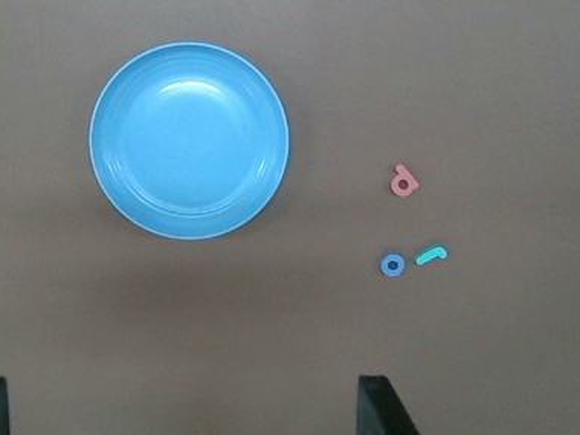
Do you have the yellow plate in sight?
No.
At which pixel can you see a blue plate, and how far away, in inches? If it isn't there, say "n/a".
(188, 139), 23.5 in
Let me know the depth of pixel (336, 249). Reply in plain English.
The z-distance from the camera to pixel (336, 249) is 25.6 in.
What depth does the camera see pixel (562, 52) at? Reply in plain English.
The estimated depth of pixel (562, 52) from the camera is 24.7 in.
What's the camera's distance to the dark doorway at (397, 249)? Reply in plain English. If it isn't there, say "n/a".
n/a
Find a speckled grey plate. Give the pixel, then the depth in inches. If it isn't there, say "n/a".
n/a
